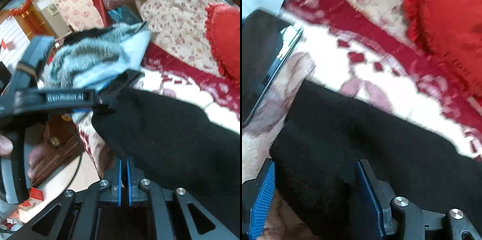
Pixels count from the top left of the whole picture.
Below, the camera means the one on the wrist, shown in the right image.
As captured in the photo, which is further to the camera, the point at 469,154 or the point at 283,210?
the point at 469,154

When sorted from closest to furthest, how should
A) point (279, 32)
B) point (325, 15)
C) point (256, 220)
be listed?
point (256, 220) → point (279, 32) → point (325, 15)

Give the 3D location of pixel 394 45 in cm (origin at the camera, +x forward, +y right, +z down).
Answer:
(31.9, 6.0, -12.5)

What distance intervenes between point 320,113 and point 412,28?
366 mm

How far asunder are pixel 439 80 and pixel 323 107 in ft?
0.717

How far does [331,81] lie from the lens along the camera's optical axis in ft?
0.711

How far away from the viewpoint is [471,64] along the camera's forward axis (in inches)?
14.85

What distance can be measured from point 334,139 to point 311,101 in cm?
4.0

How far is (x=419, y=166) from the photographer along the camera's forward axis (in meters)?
0.173

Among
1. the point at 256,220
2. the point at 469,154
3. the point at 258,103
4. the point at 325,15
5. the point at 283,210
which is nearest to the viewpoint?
the point at 256,220

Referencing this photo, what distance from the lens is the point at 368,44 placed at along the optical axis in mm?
286

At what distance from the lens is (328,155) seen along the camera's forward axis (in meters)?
0.140

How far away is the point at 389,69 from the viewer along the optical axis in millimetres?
271

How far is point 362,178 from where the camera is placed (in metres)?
0.103

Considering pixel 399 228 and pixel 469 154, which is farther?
pixel 469 154

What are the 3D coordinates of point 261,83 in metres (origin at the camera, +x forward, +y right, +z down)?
(0.174, -0.099, -0.037)

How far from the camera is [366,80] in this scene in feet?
0.785

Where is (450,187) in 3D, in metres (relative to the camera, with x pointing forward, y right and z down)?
(0.182, 0.095, 0.069)

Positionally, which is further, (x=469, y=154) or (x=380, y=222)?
(x=469, y=154)

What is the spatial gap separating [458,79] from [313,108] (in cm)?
38.6

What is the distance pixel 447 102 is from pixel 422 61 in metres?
0.085

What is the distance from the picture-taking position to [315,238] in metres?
0.150

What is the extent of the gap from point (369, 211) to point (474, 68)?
0.418 m
